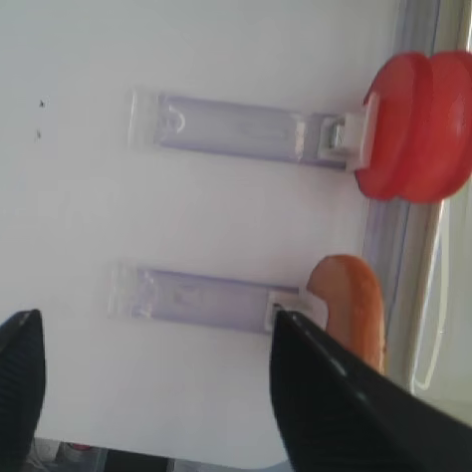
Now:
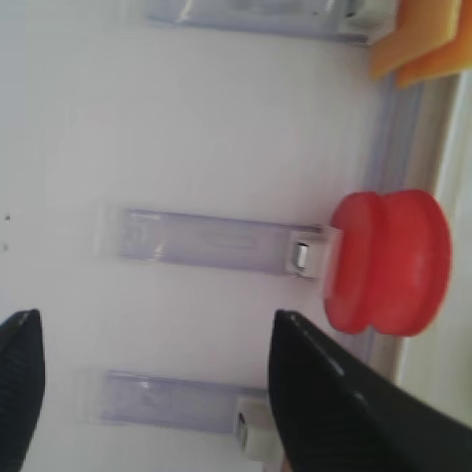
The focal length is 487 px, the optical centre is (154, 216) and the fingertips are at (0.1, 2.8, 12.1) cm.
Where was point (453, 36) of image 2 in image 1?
out of view
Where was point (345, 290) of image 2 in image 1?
[381, 159]
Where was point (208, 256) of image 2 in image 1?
[241, 146]
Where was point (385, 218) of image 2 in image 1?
[429, 78]
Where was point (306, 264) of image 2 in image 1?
[341, 142]
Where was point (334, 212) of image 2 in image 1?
[372, 81]
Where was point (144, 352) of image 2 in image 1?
[175, 246]
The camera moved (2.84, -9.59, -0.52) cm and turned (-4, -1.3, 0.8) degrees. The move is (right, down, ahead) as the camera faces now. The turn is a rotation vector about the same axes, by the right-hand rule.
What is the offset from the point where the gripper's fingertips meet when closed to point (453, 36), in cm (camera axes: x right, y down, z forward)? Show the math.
In image 1: out of view, so can't triangulate
Depth by eye ≈ 21.1 cm
Right of the camera ≈ 12.8 cm
Down from the camera ≈ -7.7 cm
Offset = (right, down, depth) − fingertips = (12.8, -7.7, 21.1) − (0.1, 2.8, 12.1) = (12.7, -10.5, 9.0) cm
Between the fingers? no
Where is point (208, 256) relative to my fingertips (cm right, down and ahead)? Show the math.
In image 1: (241, 146)
Lens distortion: small
Without the rotation = (241, 146) rotated by (4, 1.3, -0.8) degrees = (252, 109)
Parallax in y = 109 − 256 = -147 px
Pixels from centre = 109 − 216 = -107 px
Depth = (focal length × move down − pixels from centre × move ahead) ÷ parallax = (487 × (-9.59) − (-107) × (-0.52)) ÷ (-147) = (-4670.33 − 55.64) ÷ (-147) = -4725.97 ÷ (-147) = 32.1 cm
Right of the camera = (x − centre x) × depth ÷ focal length = (208 − 154) × 32.1 ÷ 487 = 3.6 cm
Down from the camera = (y − centre y) × depth ÷ focal length = (256 − 216) × 32.1 ÷ 487 = 2.6 cm
Offset = (right, down, depth) − fingertips = (3.6, 2.6, 32.1) − (0.1, 2.8, 12.1) = (3.5, -0.2, 20.0) cm
Between the fingers? no
